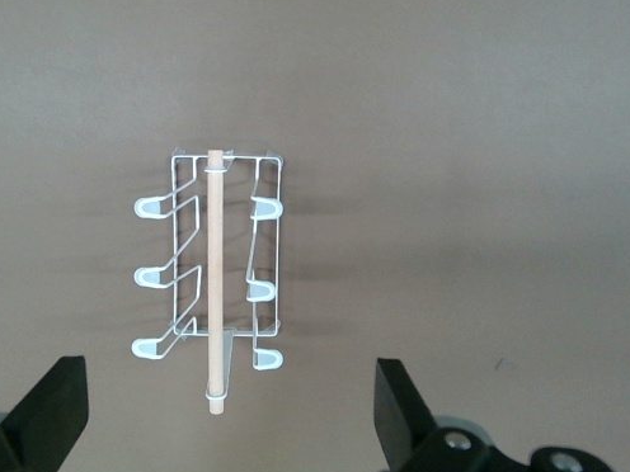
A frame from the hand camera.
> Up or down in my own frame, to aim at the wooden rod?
up
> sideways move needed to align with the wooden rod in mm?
left by 32
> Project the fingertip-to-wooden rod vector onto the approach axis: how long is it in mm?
276
